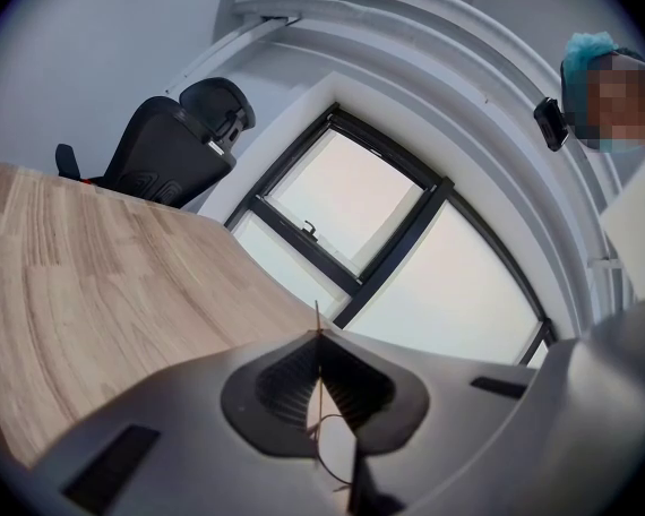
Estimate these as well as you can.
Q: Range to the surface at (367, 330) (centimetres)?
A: 96.0 cm.
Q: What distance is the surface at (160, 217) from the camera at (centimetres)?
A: 32.0 cm.
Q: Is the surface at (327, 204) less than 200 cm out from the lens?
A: Yes.
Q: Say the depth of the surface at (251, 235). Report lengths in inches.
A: 38.5 in.
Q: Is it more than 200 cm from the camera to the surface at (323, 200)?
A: No.
